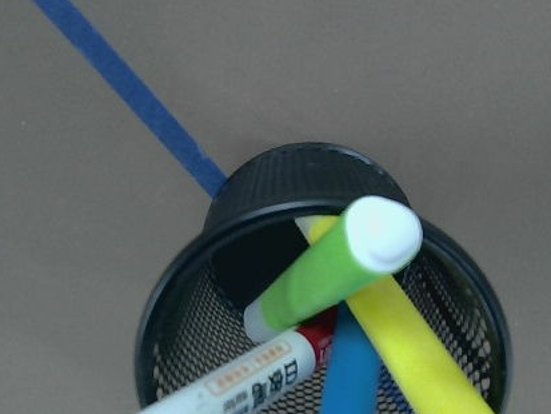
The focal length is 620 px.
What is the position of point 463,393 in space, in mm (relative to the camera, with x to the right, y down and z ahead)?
(44, 44, 145)

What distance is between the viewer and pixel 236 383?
154 mm

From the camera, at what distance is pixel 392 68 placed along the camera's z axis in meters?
0.221

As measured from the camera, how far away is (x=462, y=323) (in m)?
0.166

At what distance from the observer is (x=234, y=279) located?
238mm

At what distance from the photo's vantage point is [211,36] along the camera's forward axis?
0.219 meters

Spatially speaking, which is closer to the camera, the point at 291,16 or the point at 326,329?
the point at 326,329

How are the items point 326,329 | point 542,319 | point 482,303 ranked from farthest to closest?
point 542,319
point 326,329
point 482,303

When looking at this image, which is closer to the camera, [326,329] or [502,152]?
[326,329]

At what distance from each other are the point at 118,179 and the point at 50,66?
47 mm

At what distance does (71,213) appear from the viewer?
0.238m

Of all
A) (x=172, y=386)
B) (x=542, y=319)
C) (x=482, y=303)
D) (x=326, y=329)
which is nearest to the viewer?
(x=482, y=303)

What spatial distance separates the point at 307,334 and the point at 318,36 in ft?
0.341

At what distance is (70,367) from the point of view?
0.839ft

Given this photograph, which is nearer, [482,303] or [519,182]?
[482,303]

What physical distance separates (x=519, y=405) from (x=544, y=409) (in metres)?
0.011

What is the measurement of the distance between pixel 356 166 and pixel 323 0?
0.058 metres

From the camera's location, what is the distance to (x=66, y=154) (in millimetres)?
232

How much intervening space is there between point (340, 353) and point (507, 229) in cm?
9.8

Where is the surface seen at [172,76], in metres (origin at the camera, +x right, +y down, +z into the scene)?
(-0.037, -0.047, 0.223)

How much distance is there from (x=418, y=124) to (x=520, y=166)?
41 mm

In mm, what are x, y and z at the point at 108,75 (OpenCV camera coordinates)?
(-61, -48, 224)

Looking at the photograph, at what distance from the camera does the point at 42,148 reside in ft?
0.759
